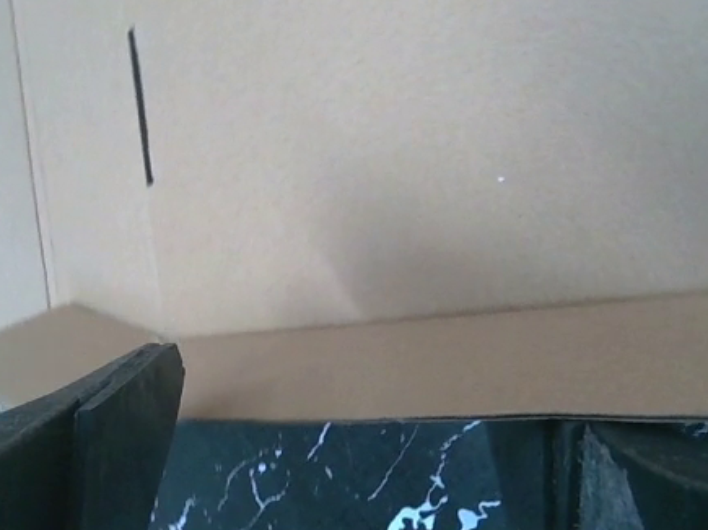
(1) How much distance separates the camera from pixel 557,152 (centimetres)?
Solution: 16
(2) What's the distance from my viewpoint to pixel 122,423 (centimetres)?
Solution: 12
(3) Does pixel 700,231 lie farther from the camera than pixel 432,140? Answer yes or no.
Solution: No
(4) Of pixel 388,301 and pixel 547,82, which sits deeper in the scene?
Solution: pixel 388,301
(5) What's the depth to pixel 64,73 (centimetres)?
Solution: 27
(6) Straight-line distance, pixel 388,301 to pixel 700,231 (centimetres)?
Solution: 9
